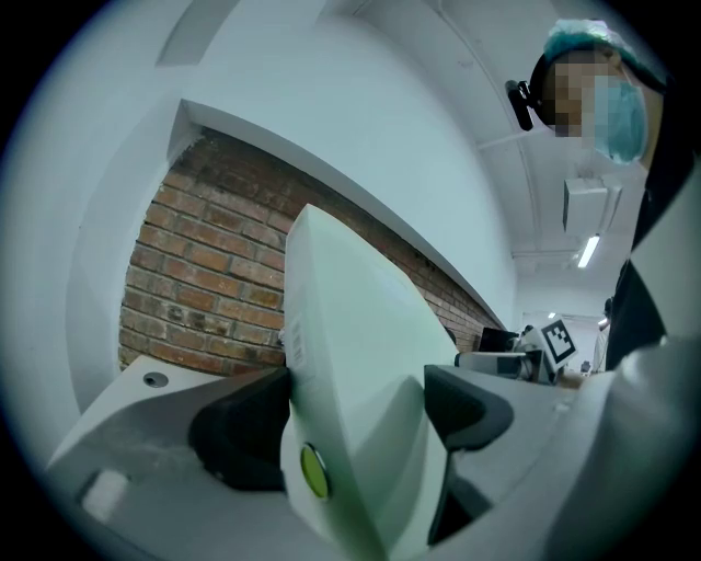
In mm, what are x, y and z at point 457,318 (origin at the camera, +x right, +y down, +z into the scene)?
(831, 282, 1188)

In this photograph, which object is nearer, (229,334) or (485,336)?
(229,334)

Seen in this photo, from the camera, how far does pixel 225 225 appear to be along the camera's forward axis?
1.242ft

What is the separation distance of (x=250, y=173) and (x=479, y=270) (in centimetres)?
145.3

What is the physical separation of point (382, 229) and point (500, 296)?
1.987 meters

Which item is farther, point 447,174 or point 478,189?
point 478,189

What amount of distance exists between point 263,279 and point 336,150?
432 millimetres

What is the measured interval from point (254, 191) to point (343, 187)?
0.901 ft

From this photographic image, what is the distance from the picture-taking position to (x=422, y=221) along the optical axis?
62.3 centimetres

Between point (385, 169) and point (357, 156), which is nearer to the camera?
point (357, 156)

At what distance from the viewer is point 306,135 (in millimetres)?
342

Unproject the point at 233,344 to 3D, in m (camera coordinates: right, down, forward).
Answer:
(-0.347, 0.177, 0.399)

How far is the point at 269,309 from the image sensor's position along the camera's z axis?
0.460 meters

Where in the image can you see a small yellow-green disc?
[314,470]

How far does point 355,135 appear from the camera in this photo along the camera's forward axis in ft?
1.388

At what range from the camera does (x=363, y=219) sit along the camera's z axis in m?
0.638

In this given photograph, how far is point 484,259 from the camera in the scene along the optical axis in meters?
1.155

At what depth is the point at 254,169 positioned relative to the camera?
15.94 inches
